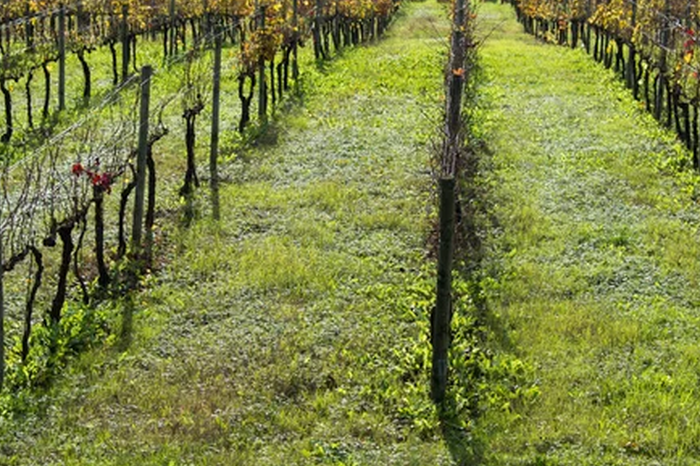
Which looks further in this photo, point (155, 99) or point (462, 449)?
point (155, 99)

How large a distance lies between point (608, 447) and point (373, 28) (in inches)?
1047

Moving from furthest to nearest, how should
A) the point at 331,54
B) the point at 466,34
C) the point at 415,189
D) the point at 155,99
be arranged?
the point at 331,54, the point at 466,34, the point at 155,99, the point at 415,189

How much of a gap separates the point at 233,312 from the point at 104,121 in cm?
845

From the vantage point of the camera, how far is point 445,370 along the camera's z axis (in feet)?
25.7

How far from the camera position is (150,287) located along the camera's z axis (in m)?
10.0

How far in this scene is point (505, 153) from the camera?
15.3 m

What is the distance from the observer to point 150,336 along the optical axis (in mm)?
8874

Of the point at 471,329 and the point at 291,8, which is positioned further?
the point at 291,8

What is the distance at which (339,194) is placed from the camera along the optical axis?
13.1m

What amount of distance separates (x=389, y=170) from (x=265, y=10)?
579cm

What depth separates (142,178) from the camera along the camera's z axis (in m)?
11.0

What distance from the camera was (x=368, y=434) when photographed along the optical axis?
24.1 ft

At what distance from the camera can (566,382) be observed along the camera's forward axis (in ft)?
26.6

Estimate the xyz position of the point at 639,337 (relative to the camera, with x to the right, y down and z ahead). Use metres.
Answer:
(2.54, 0.92, 8.92)

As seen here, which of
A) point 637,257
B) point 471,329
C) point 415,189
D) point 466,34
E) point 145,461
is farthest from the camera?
point 466,34

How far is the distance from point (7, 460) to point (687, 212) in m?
8.75

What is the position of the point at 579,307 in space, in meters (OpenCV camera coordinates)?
(2.17, 0.70, 9.63)

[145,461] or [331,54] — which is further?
[331,54]

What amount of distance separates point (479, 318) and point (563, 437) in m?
2.28

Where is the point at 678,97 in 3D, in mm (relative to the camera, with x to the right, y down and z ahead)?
(5204, -2150, 16099)

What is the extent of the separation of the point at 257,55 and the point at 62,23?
4152 millimetres

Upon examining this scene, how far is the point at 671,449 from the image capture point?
23.2ft
